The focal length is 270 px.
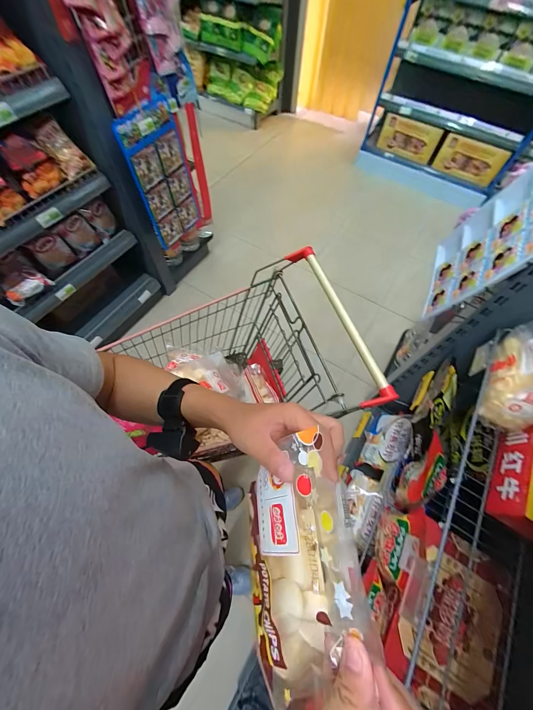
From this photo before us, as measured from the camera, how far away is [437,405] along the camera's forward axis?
818 millimetres

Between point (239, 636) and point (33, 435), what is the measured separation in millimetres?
1347

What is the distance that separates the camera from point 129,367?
39.6 cm

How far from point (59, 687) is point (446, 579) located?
3.145 ft

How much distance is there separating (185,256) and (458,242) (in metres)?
1.54

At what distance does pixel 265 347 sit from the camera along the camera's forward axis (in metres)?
0.95

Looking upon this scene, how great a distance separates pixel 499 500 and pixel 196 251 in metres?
1.93

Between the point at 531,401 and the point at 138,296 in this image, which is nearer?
the point at 531,401

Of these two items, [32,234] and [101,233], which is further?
[101,233]

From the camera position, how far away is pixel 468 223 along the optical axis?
857 mm

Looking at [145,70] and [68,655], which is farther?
[145,70]

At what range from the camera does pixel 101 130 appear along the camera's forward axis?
1.04m

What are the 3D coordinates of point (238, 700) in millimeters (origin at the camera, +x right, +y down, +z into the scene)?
(-92, 1138, 891)

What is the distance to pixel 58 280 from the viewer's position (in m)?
1.27

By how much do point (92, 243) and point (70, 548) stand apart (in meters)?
1.52

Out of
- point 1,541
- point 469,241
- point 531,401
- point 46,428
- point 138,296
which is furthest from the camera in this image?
point 138,296

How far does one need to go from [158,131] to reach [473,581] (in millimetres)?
1922

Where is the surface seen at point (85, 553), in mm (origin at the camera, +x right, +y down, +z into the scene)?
(-134, 146, 199)

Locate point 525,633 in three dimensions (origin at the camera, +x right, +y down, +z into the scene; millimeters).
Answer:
(643, 690, 669)

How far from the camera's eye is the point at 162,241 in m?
1.53

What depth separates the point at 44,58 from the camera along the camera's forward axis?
33.50 inches

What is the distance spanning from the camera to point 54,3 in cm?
76.3

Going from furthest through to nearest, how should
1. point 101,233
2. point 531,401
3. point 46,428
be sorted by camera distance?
point 101,233
point 531,401
point 46,428
